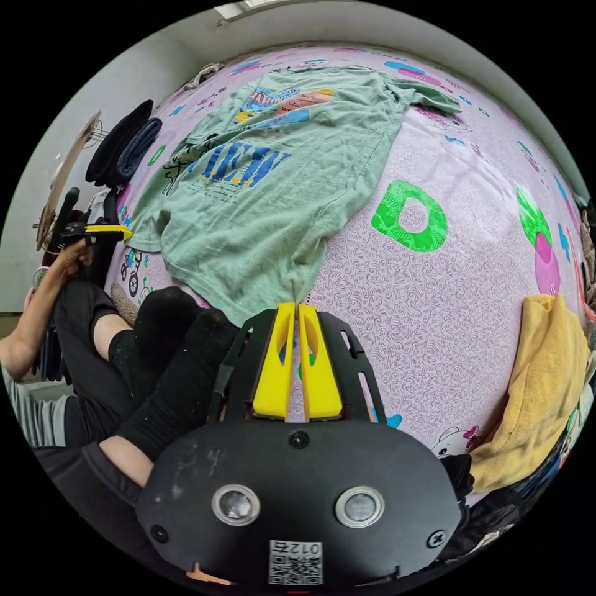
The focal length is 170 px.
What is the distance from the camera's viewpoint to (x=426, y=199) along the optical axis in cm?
22.8

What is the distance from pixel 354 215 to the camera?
0.849 feet

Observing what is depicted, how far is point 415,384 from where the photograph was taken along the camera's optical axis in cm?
22.5

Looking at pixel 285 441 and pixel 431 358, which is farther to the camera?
pixel 431 358

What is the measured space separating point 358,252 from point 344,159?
0.197 m

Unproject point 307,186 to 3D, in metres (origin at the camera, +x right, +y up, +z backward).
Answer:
(0.021, 0.216, -0.276)

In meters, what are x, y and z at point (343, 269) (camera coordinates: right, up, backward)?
(0.074, 0.057, -0.262)

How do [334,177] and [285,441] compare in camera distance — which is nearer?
[285,441]

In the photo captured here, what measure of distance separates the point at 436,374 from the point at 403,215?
26.8cm

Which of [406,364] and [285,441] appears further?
[406,364]

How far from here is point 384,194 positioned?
9.76 inches

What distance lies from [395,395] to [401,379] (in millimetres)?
29

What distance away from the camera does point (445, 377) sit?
212 millimetres

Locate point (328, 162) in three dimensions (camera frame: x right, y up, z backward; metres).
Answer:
(0.064, 0.275, -0.269)

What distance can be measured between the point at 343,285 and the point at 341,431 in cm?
23.3

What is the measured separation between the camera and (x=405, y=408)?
0.225m

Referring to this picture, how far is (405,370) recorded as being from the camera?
0.760 feet

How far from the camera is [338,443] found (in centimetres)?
4.4

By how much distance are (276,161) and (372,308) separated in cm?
33.7

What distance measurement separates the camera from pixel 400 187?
24.1 cm

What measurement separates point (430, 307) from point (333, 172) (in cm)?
28.9
